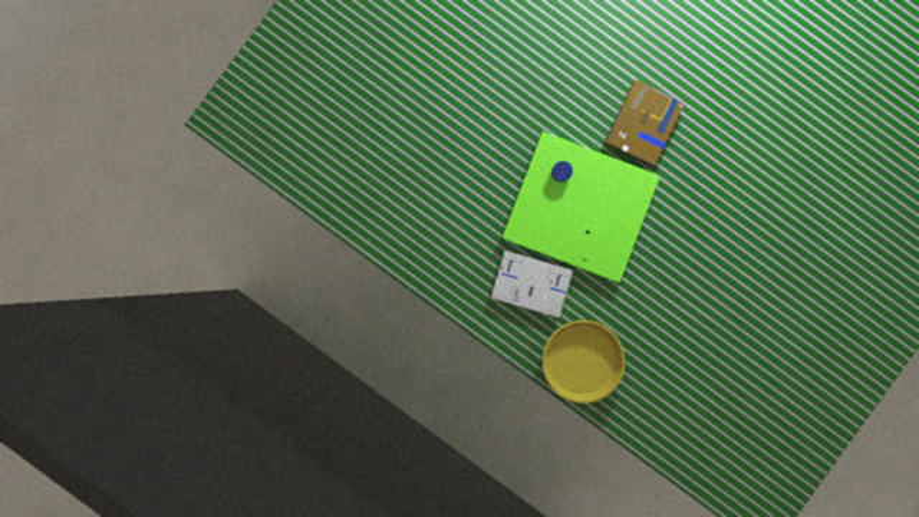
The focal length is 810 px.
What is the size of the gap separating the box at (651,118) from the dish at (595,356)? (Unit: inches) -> 8.4in
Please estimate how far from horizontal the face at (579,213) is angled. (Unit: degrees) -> 0 deg
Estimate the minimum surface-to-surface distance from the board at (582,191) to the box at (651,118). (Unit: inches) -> 0.3in
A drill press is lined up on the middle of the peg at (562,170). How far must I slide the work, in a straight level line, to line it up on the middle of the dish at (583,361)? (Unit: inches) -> 9.5in
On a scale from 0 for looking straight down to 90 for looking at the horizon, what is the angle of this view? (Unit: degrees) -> 1 deg
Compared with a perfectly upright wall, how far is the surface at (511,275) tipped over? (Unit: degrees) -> 90 deg
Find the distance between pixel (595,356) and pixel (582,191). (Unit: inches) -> 8.4in
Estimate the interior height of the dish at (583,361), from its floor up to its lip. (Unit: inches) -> 0.7in
